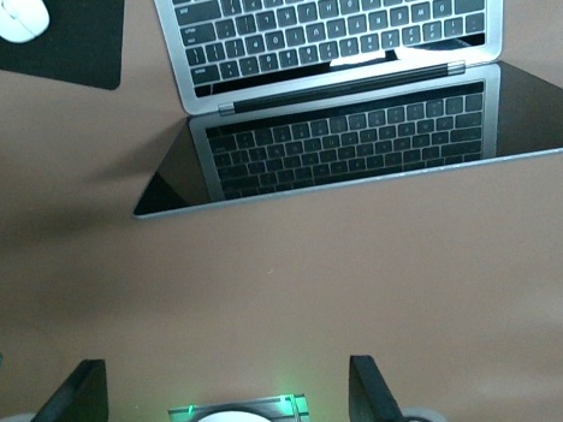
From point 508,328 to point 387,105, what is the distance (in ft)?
1.19

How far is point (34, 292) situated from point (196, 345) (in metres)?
0.21

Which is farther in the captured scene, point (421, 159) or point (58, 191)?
point (58, 191)

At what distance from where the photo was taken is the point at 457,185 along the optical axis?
1.645 feet

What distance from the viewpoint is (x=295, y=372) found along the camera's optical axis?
629mm

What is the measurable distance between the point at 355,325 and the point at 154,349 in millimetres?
262

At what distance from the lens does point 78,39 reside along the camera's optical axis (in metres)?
0.42

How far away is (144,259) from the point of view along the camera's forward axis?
1.776 feet

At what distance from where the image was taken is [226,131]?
403 millimetres

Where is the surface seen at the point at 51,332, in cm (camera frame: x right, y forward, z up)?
(-29.9, 59.4, -15.8)

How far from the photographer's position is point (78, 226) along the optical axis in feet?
1.71

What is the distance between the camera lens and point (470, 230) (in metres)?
0.53

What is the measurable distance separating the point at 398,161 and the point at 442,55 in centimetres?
20.0

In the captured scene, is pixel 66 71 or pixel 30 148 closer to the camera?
pixel 66 71

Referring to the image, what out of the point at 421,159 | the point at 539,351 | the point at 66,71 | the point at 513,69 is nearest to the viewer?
the point at 421,159

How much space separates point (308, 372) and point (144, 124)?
0.39m

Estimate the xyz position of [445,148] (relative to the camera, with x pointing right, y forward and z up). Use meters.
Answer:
(0.102, 0.294, 0.039)

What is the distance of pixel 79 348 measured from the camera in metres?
0.61

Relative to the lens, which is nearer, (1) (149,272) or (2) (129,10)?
(2) (129,10)

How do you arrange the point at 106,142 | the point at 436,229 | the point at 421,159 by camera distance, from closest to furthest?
the point at 421,159 < the point at 106,142 < the point at 436,229

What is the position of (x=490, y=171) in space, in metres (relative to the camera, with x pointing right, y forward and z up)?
(0.217, 0.493, 0.042)

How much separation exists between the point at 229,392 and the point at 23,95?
455mm

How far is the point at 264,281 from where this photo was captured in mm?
558
